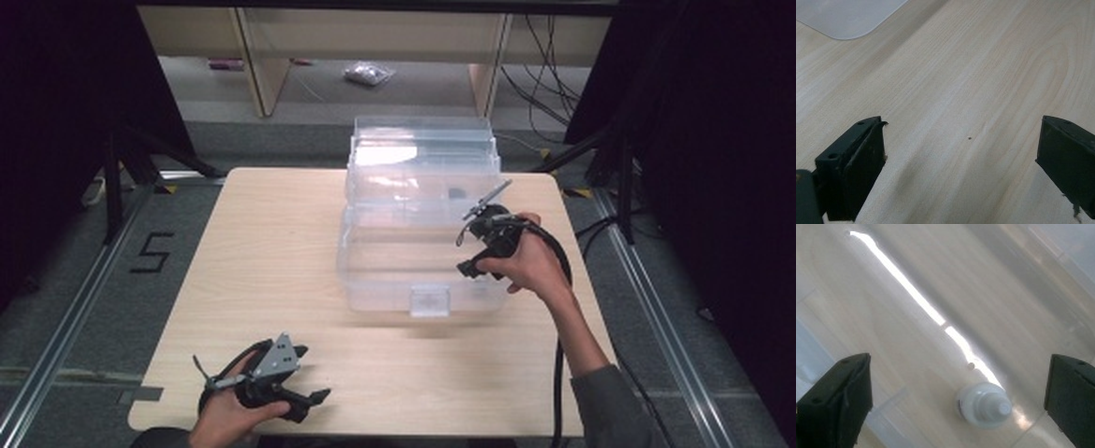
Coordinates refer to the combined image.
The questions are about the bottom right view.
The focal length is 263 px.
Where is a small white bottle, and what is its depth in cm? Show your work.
Pixel: (983, 406)
Endpoints: (978, 383), (991, 428)
Apparent size = sqrt((991 - 978)**2 + (428 - 383)**2) = 47 px
Physical size ~ 3.0 cm
Depth = focal length * physical size / apparent size = 263 * 3.0 / 47 = 16.8 cm
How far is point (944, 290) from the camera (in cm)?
23.6
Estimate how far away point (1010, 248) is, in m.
0.245
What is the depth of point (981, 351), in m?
0.230
